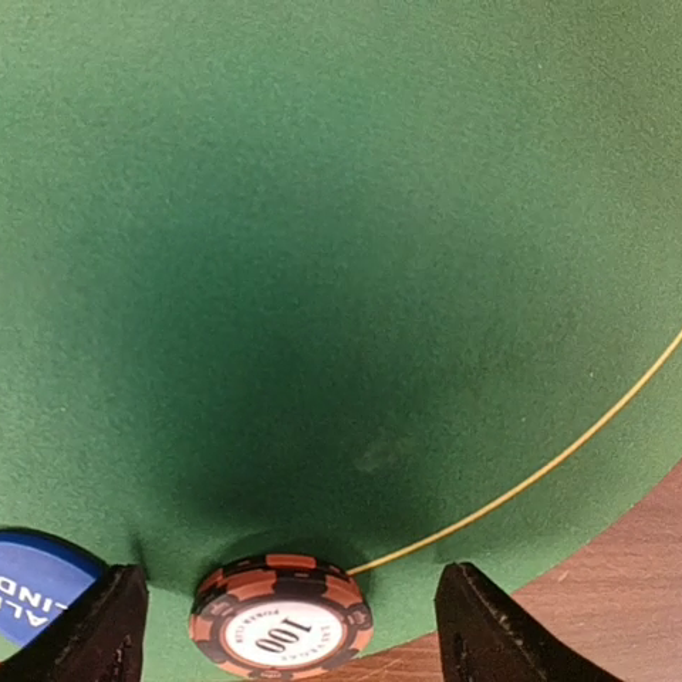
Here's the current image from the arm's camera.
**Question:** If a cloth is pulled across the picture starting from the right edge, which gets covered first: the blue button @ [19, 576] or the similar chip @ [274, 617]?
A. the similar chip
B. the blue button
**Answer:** A.

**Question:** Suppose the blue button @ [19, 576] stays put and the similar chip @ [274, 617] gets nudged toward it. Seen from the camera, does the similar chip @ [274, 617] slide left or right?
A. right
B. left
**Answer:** B.

